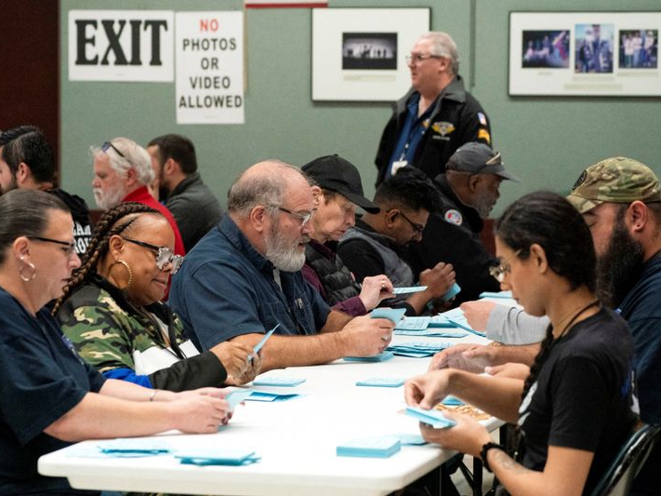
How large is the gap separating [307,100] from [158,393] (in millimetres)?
5728

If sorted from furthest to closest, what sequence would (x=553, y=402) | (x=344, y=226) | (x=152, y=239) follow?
(x=344, y=226)
(x=152, y=239)
(x=553, y=402)

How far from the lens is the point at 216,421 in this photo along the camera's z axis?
110 inches

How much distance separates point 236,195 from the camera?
4189mm

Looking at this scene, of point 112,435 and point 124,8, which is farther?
point 124,8

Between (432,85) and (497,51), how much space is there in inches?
37.7

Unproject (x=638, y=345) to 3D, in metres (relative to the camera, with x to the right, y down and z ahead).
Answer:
(0.87, 0.28, 3.13)

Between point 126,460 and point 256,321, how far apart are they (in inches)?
54.6

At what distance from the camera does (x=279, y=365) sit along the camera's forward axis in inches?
150

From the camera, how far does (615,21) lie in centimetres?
819

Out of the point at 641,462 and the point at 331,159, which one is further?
the point at 331,159

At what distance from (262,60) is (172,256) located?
5175mm

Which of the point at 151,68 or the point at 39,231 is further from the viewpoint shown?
the point at 151,68

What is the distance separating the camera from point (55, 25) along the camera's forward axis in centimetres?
882

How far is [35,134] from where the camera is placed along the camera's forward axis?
6178 millimetres

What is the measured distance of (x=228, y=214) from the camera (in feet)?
13.7

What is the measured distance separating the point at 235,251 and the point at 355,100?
456 cm

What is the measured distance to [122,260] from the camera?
3.50m

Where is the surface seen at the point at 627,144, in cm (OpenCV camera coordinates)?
(222, -77, 829)

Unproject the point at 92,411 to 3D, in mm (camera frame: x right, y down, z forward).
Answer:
(-579, 398, 2677)

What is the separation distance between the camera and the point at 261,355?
11.4 feet

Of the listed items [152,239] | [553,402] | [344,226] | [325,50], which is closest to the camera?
[553,402]

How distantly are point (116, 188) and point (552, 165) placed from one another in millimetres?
3434
